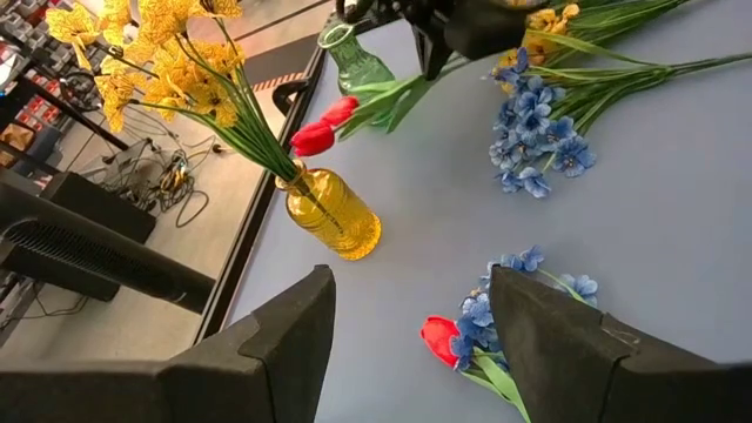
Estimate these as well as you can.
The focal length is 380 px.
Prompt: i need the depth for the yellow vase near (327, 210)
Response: 36.7 cm or so.

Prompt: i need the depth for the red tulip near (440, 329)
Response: 30.8 cm or so.

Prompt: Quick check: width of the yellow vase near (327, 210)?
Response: Somewhere near 5.8 cm.

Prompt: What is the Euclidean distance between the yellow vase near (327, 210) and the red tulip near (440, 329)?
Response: Roughly 15.0 cm in a straight line.

